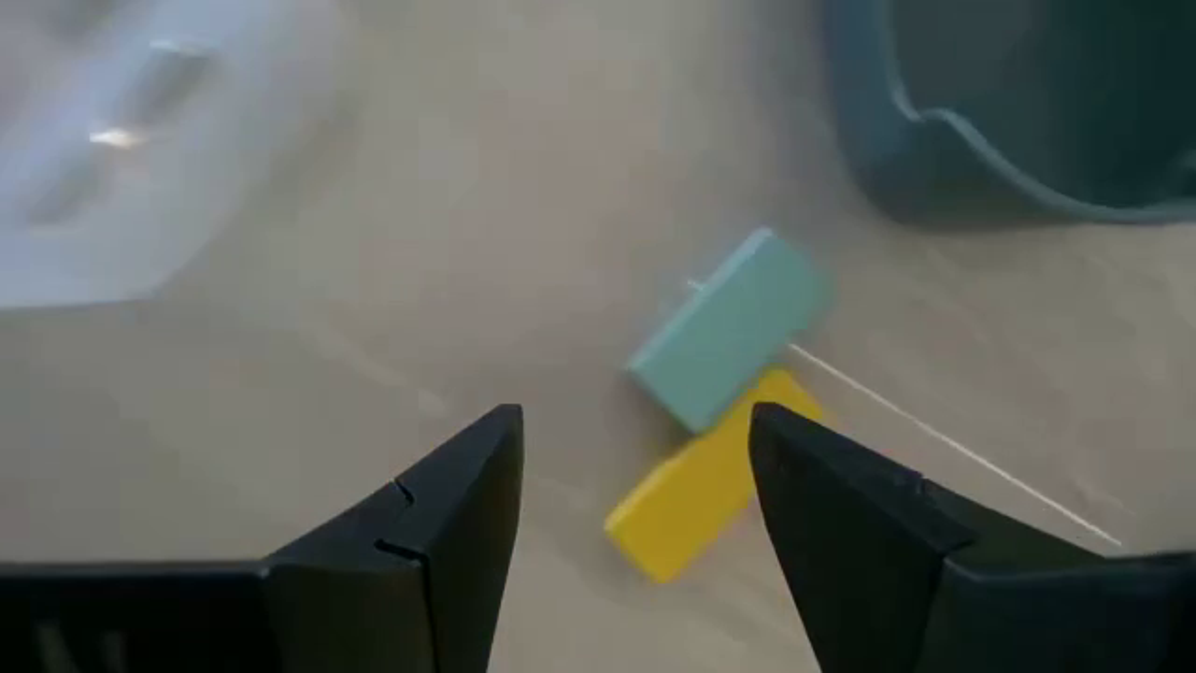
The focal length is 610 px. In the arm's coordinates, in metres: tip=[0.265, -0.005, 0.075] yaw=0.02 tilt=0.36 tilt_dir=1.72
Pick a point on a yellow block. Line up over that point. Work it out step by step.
Yellow block: pixel (699, 501)
Where the gripper would land: (641, 394)
Error right in the image ~ 0.016 m
Error up in the image ~ -0.030 m
Image right, in the arm's axes = (cos(yaw), sin(yaw)) = (cos(0.02), sin(0.02)) = (1.000, 0.020)
Image up, in the arm's axes = (-sin(yaw), cos(yaw)) = (-0.020, 1.000)
Move = error right * image right + error up * image up = 0.016 * (1.000, 0.020) + (-0.030) * (-0.020, 1.000) = (0.017, -0.030) m
Target = tip + move = (0.265, -0.005) + (0.017, -0.030) = (0.282, -0.035) m
Length of the move = sqrt(0.017**2 + (-0.030)**2) = 0.034 m
Lined up to begin with (within 0.02 m)? 0.034 >= 0.02, so no
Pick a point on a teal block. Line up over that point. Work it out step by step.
Teal block: pixel (729, 356)
Where the gripper would land: (641, 394)
Error right in the image ~ 0.025 m
Error up in the image ~ 0.010 m
Image right, in the arm's axes = (cos(yaw), sin(yaw)) = (cos(0.02), sin(0.02)) = (1.000, 0.020)
Image up, in the arm's axes = (-sin(yaw), cos(yaw)) = (-0.020, 1.000)
Move = error right * image right + error up * image up = 0.025 * (1.000, 0.020) + 0.010 * (-0.020, 1.000) = (0.025, 0.011) m
Target = tip + move = (0.265, -0.005) + (0.025, 0.011) = (0.290, 0.006) m
Length of the move = sqrt(0.025**2 + 0.011**2) = 0.027 m
Lined up to begin with (within 0.02 m)? 0.027 >= 0.02, so no
